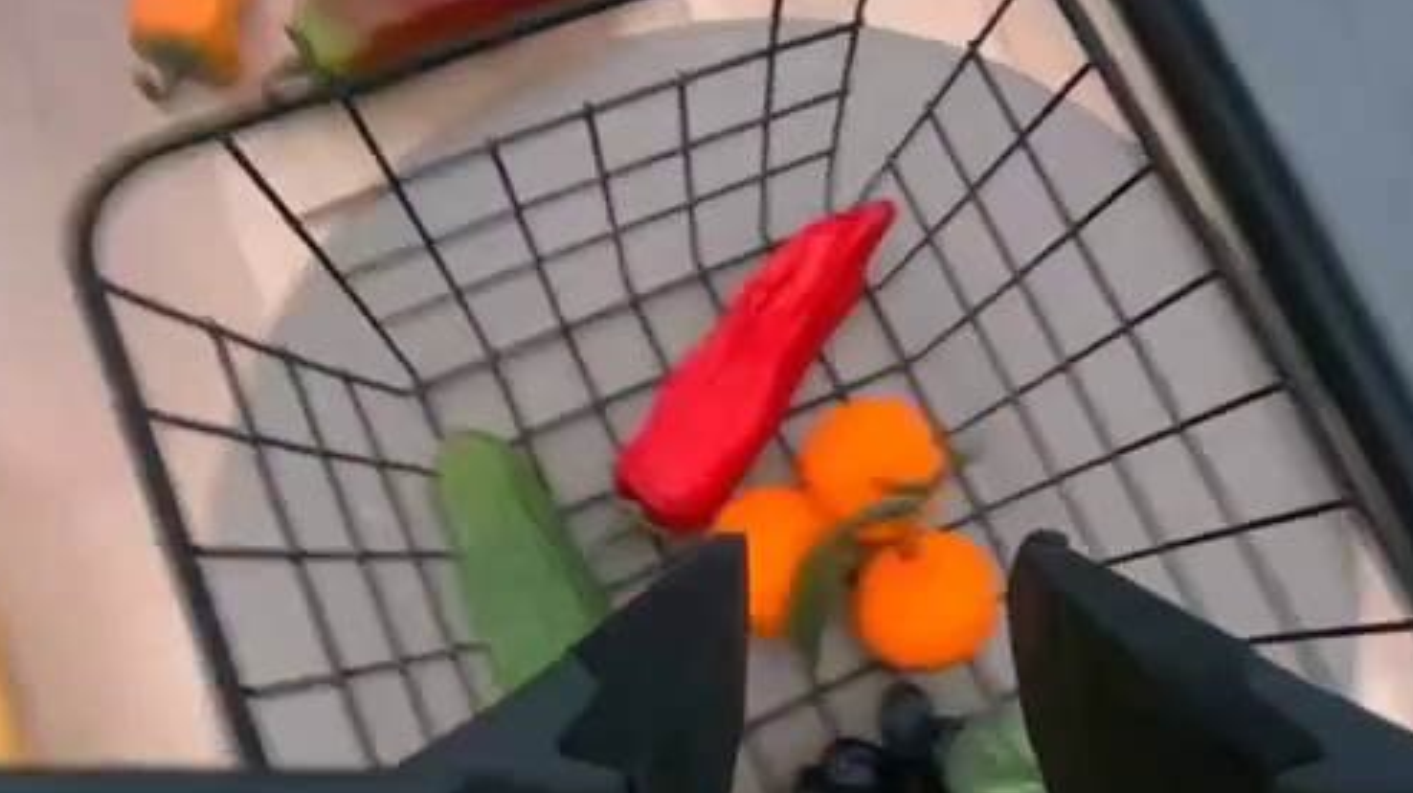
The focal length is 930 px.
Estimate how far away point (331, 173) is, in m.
0.315
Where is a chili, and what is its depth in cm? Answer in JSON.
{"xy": [745, 360], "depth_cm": 27.7}
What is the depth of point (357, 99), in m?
0.322
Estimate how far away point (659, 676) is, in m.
0.072
